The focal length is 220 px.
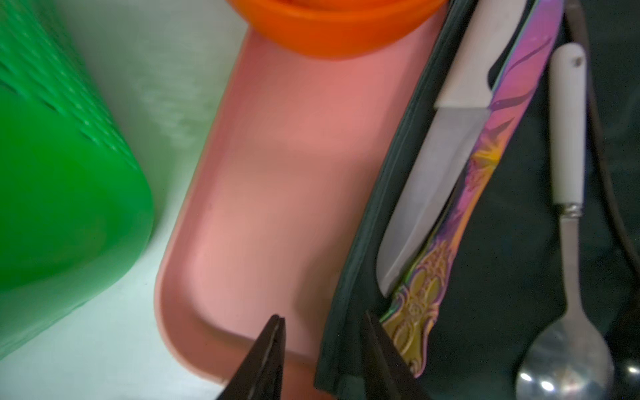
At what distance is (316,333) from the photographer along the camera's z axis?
10.7 cm

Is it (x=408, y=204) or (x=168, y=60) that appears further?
(x=168, y=60)

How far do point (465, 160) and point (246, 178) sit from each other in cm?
11.1

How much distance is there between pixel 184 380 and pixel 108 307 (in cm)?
5.1

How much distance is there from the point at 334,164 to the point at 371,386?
0.284 feet

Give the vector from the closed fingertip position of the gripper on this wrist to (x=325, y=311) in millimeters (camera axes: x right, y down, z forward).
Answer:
(1, 0, 13)

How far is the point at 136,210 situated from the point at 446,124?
146 millimetres

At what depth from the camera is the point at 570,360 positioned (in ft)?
0.312

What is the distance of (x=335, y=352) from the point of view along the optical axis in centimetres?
9.4

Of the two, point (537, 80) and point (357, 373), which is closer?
point (357, 373)

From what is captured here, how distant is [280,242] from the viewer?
0.112m

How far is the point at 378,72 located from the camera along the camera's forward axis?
12.5cm

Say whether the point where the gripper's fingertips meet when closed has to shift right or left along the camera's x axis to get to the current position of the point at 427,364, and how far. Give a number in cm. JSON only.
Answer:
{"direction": "right", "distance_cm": 4.7}

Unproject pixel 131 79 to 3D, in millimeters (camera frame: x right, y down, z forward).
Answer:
(-110, -64, 129)

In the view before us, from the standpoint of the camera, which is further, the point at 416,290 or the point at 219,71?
the point at 219,71

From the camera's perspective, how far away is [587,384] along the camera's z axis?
95 millimetres

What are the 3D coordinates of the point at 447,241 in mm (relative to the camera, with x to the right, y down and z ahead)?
(60, 19, 108)

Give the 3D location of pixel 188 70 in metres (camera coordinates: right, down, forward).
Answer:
(-0.077, -0.069, 0.130)

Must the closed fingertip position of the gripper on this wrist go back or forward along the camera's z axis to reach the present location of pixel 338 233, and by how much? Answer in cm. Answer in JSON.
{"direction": "forward", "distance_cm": 1.8}

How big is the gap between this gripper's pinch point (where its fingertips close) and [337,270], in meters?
0.024

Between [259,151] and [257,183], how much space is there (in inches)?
0.62

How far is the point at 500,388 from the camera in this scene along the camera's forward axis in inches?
3.93

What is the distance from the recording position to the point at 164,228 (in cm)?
11.6

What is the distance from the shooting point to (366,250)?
10.5 centimetres

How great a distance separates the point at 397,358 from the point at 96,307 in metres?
0.142
